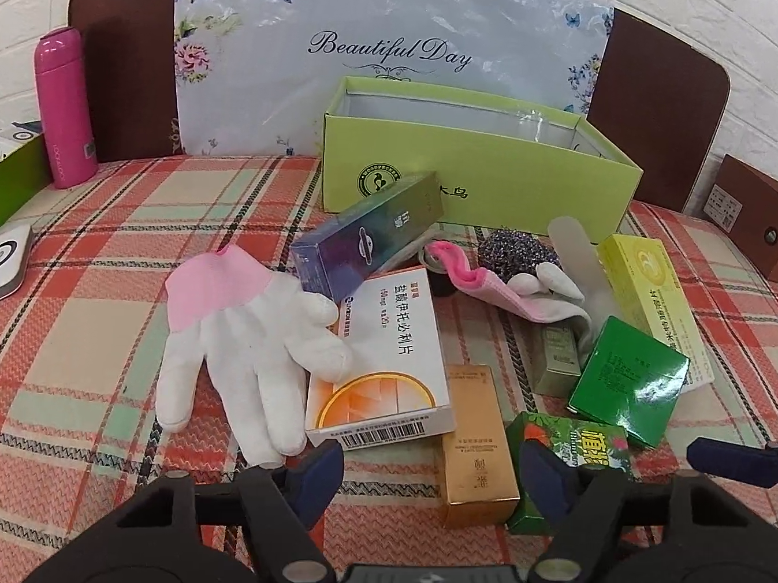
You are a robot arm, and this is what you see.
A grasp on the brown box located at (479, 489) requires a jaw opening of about 30mm.
